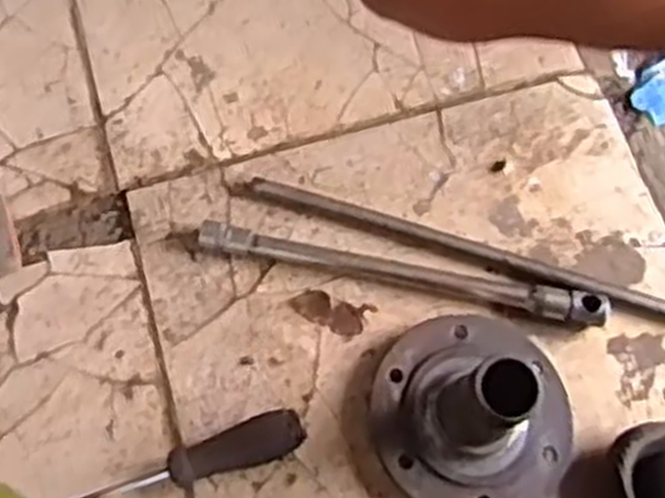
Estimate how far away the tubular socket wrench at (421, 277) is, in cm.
71.7
